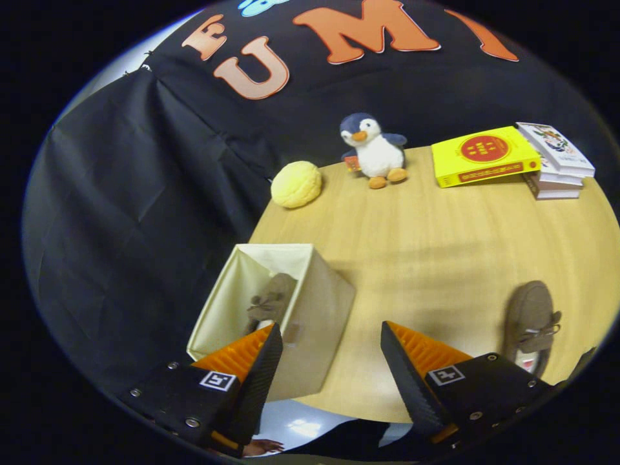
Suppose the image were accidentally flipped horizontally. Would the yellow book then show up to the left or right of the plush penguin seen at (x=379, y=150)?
left
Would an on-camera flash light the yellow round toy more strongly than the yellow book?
no
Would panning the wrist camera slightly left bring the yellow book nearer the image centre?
no
